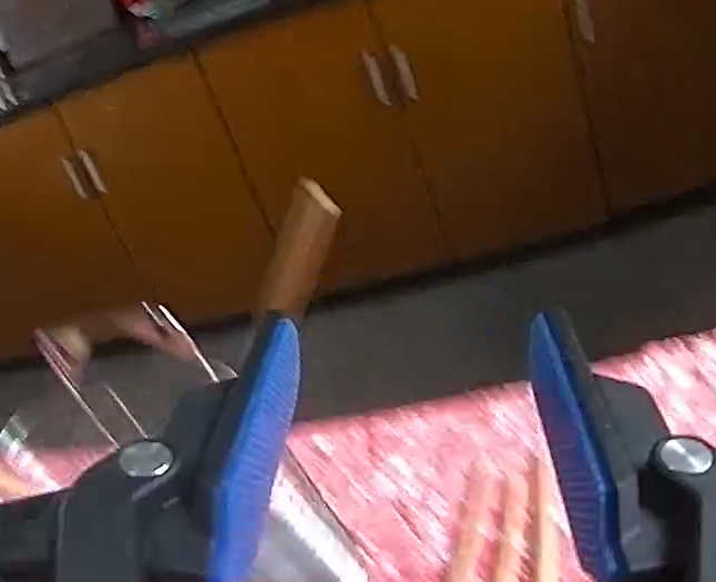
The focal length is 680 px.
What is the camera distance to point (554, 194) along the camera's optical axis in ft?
4.796

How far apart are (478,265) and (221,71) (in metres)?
0.746

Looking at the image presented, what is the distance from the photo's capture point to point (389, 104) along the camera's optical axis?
4.464 feet

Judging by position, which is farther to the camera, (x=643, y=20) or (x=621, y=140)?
(x=621, y=140)

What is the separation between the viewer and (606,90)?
1.307m

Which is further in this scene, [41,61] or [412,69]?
[41,61]

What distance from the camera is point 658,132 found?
135.4 centimetres

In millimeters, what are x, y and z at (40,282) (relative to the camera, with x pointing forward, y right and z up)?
(1723, -865, -6)

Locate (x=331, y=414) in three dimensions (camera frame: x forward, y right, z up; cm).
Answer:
(140.1, -5.6, -25.6)

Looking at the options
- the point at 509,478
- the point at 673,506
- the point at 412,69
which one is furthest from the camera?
the point at 412,69

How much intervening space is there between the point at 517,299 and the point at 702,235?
0.455 meters

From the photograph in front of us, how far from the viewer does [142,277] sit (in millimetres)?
1677

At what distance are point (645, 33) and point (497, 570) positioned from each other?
1.225 m

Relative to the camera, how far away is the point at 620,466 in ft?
0.269

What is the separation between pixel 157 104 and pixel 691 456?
4.797ft

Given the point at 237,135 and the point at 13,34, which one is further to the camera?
the point at 13,34

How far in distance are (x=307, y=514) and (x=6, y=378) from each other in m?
1.921

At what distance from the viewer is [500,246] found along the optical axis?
61.10 inches

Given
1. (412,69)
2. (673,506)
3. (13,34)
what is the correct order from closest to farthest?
(673,506) → (412,69) → (13,34)

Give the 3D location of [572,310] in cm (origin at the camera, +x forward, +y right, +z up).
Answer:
(139.1, 44.8, -5.1)

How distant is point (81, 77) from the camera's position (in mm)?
1396

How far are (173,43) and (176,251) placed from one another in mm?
512

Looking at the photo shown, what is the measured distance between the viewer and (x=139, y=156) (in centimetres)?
147.3
